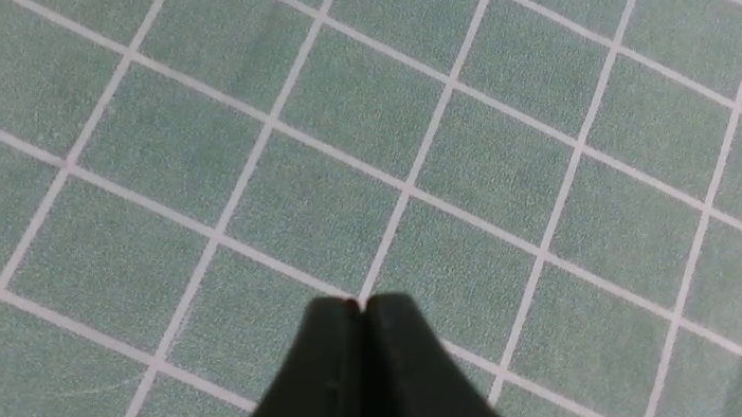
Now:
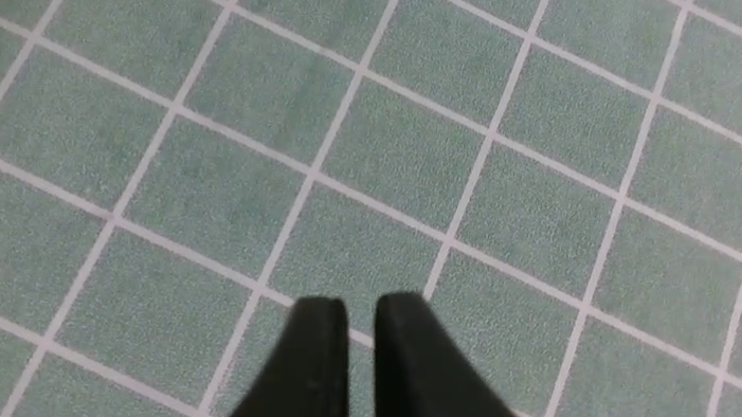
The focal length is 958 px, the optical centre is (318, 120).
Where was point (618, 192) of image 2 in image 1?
[577, 140]
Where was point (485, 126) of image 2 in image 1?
[445, 74]
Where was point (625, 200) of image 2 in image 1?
[583, 148]
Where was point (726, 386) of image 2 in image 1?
[681, 331]
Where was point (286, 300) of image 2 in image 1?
[244, 248]
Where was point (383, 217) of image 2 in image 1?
[342, 165]
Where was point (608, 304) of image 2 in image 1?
[565, 250]
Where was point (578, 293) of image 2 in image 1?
[536, 240]
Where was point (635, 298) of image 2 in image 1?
[592, 245]
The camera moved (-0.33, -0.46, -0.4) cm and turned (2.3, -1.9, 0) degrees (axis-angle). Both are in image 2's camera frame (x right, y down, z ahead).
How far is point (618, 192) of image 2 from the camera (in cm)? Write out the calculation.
Same point in image 1: (577, 140)
Lens distortion: small
With the camera's turn undone = (577, 140) rotated by (-2.3, 1.9, 0) degrees = (612, 179)
Shift in y = 179 - 192 = -13 px
Pixels from centre = 179 - 120 = 59 px
Depth = (focal length * move down - pixels from centre * move ahead) / shift = (958 * (-0.46) - 59 * (-0.4)) / (-13) = (-440.68 - (-23.6)) / (-13) = -417.08 / (-13) = 32.1 cm
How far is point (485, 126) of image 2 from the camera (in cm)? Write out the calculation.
Same point in image 1: (445, 74)
Lens distortion: small
With the camera's turn undone = (445, 74) rotated by (-2.3, 1.9, 0) degrees = (477, 112)
Shift in y = 112 - 126 = -14 px
Pixels from centre = 112 - 120 = -8 px
Depth = (focal length * move down - pixels from centre * move ahead) / shift = (958 * (-0.46) - (-8) * (-0.4)) / (-14) = (-440.68 - 3.2) / (-14) = -443.88 / (-14) = 31.7 cm
